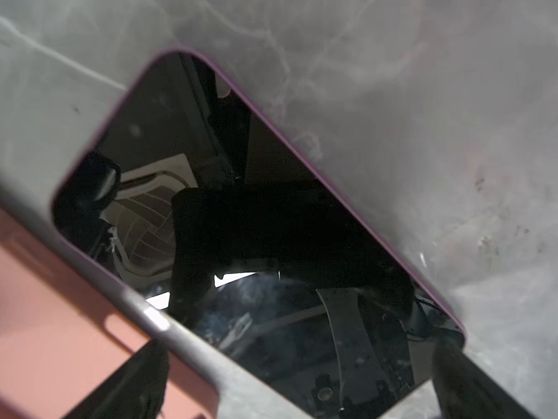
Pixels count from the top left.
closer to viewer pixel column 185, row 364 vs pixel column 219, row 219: pixel column 219, row 219
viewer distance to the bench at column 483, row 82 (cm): 8.4
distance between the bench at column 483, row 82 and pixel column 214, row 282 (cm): 11.4
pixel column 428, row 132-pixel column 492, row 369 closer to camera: pixel column 428, row 132
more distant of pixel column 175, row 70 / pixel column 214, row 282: pixel column 214, row 282
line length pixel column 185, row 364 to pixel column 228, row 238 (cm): 5.9
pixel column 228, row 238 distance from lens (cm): 10.3
